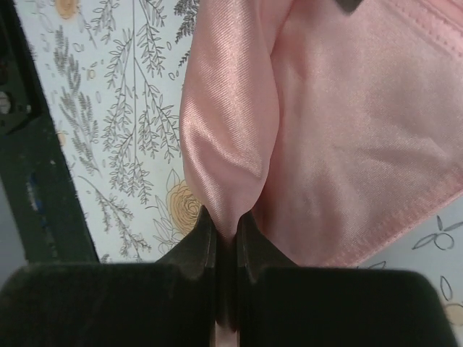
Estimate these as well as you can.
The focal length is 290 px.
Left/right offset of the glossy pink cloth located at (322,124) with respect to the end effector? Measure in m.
0.041 to the right

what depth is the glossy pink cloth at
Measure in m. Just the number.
0.125

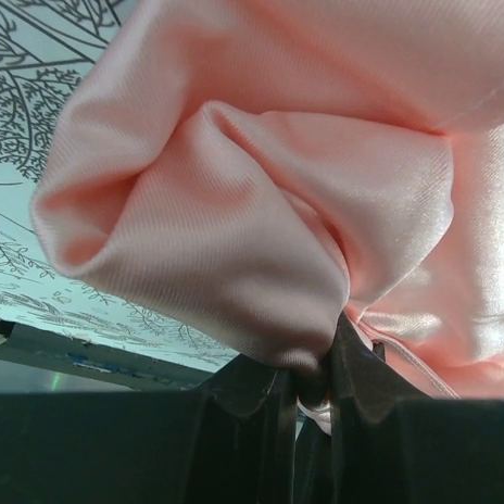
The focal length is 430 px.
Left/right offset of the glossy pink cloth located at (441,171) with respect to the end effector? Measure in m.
0.031 to the right

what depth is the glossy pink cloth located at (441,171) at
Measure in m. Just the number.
0.100

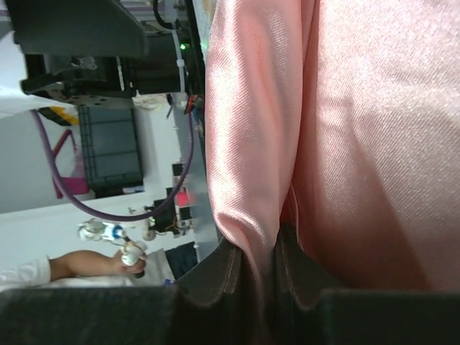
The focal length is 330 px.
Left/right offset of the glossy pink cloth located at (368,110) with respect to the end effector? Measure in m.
0.028 to the right

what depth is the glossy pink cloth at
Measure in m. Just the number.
0.084

